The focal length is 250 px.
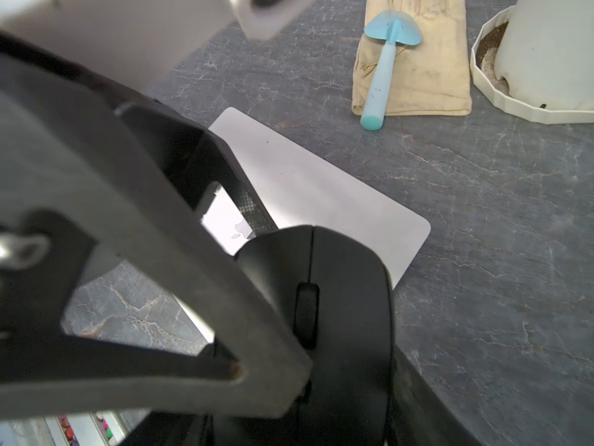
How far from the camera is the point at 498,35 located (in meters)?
0.299

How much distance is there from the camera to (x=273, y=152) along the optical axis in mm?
305

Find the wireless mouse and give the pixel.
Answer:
(345, 309)

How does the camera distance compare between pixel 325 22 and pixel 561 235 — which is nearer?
pixel 561 235

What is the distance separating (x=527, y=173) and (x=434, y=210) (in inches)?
3.65

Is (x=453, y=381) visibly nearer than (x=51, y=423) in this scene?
Yes

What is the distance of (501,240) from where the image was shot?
0.226m

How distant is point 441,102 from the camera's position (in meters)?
0.282

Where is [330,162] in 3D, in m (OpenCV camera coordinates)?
(0.039, -0.067, 0.294)

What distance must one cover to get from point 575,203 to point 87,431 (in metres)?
0.499

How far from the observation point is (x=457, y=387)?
19.7 cm

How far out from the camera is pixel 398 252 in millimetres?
232

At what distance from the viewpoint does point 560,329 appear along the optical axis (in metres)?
0.195

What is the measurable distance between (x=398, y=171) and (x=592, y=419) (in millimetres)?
222

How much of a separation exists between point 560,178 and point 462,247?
0.110 meters

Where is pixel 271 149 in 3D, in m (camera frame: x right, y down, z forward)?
(-0.031, -0.085, 0.308)

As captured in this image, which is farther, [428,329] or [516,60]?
[516,60]

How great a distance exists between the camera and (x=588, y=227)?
0.704 feet
